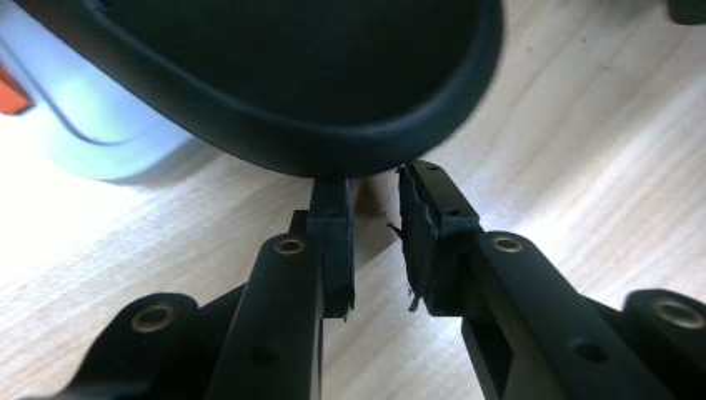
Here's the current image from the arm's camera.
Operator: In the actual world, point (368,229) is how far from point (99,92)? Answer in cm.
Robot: 8.7 cm
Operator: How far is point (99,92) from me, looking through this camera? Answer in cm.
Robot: 10.0 cm
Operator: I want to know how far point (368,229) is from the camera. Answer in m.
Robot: 0.116 m
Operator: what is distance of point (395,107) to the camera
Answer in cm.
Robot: 8.1 cm
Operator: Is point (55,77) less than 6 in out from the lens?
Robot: yes
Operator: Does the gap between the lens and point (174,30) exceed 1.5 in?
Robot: yes
